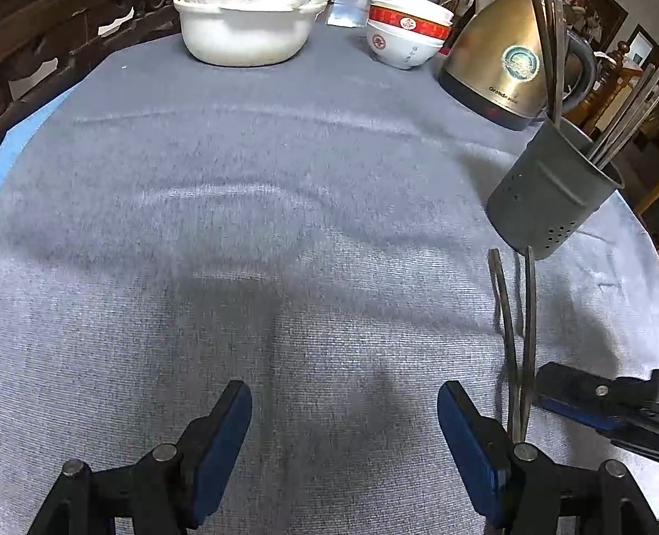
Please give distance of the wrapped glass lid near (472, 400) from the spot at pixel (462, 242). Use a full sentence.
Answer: I don't see the wrapped glass lid anywhere in the frame.
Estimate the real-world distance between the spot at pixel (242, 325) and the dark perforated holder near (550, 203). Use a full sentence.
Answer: The spot at pixel (242, 325) and the dark perforated holder near (550, 203) sit about 21.9 centimetres from each other.
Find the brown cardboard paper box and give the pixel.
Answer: This image doesn't seem to have a brown cardboard paper box in it.
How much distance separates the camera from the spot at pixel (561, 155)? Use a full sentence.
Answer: As far as I can tell, the spot at pixel (561, 155) is 17.7 centimetres from the camera.
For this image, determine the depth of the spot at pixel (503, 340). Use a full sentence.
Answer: Along the camera's viewing axis, the spot at pixel (503, 340) is 18.8 centimetres out.
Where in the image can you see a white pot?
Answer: (249, 29)
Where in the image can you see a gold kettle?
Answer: (500, 67)
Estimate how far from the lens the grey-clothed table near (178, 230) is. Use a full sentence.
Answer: The camera is separated from the grey-clothed table near (178, 230) by 18.4 centimetres.
